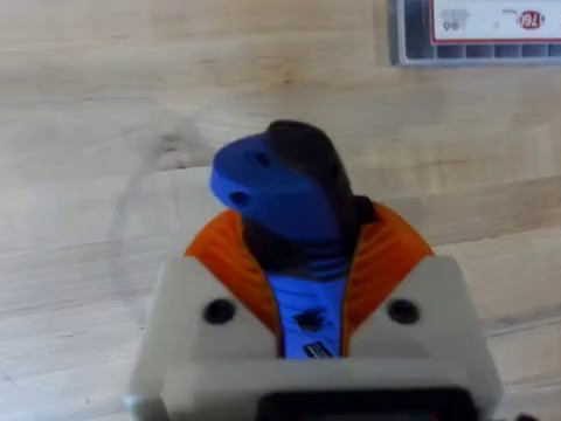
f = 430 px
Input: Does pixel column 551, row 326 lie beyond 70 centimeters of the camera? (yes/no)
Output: no
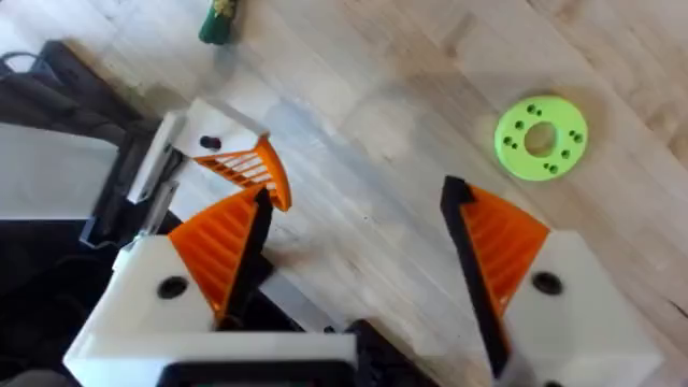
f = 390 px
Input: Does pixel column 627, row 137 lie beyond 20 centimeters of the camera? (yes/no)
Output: yes
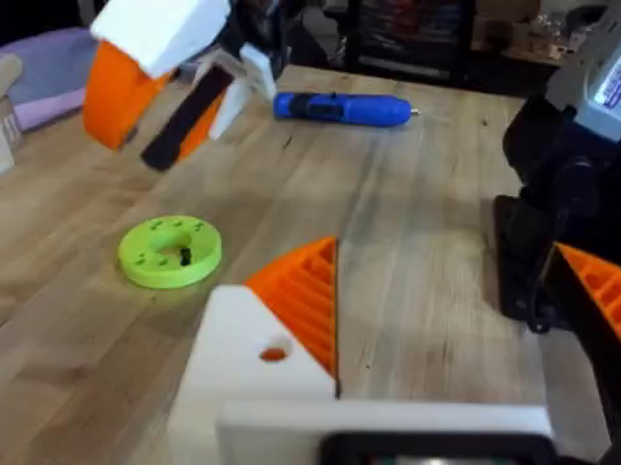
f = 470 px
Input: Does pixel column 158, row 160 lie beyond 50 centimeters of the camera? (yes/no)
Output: no
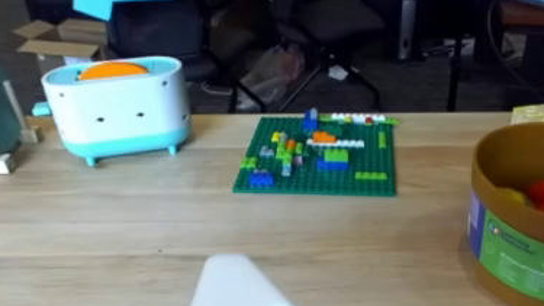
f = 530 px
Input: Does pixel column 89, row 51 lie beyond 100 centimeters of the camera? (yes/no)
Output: yes
